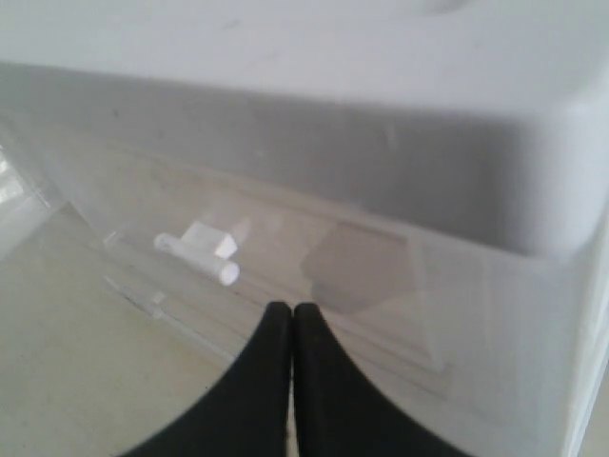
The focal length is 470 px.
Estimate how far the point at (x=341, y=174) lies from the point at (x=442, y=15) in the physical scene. The distance from the point at (x=442, y=15) to the point at (x=341, y=174) is 1.0 inches.
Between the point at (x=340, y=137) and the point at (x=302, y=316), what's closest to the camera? Between the point at (x=340, y=137) and the point at (x=302, y=316), the one more in the foreground is the point at (x=340, y=137).
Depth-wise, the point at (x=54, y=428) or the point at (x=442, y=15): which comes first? For the point at (x=54, y=428) versus the point at (x=442, y=15), closer to the camera is the point at (x=442, y=15).
